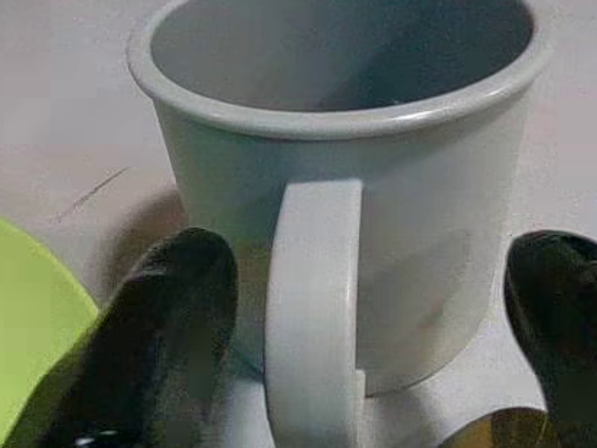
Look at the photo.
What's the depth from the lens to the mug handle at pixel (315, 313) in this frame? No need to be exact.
approx. 82 mm
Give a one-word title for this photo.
Mug
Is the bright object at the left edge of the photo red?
No, it's lime green.
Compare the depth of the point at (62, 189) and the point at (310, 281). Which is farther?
the point at (62, 189)
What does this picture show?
Two dark gripper fingers are on either side of a pale grey cup with its handle facing the camera, on a light surface with part of a green object at the left.
